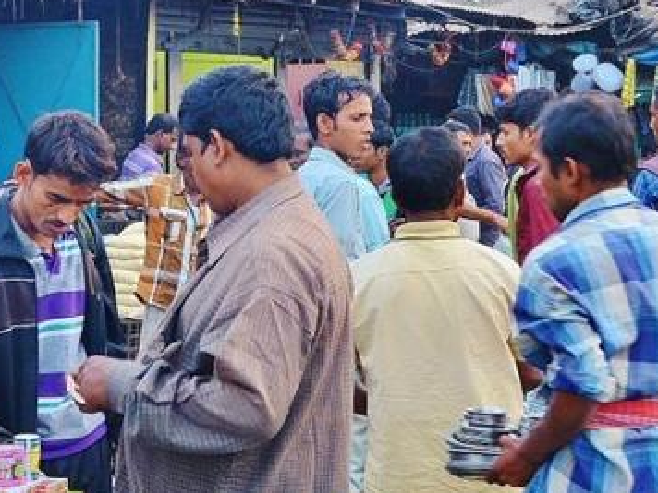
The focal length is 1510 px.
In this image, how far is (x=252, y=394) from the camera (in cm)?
310

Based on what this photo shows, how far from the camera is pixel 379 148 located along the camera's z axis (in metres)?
8.30

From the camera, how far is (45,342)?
15.7 feet

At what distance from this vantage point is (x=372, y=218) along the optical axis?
6281mm

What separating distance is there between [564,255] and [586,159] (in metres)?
0.26

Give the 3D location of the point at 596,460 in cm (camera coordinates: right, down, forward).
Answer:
(61, 49, 347)

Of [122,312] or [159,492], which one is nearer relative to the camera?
[159,492]

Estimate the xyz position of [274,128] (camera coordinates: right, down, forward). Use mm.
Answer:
(-121, -262, 3346)

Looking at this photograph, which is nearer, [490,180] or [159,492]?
[159,492]

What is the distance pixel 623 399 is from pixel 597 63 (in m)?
14.7

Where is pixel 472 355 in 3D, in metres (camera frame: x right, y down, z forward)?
(0.41, 0.31, 4.32)

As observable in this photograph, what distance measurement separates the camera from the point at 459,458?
377 centimetres

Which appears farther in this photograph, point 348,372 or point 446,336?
point 446,336

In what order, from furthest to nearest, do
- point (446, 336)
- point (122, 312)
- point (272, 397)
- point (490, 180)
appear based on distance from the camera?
point (490, 180) > point (122, 312) > point (446, 336) > point (272, 397)

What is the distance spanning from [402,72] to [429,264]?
13490mm

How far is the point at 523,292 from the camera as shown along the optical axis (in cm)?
350

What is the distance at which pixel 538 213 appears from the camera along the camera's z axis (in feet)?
24.2

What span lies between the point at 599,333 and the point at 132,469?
109 centimetres

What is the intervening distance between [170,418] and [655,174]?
4.14 meters

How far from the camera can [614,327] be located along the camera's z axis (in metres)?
3.41

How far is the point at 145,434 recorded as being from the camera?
10.6 feet

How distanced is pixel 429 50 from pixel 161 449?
13.7m

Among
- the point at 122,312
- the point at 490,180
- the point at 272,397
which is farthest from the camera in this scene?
the point at 490,180
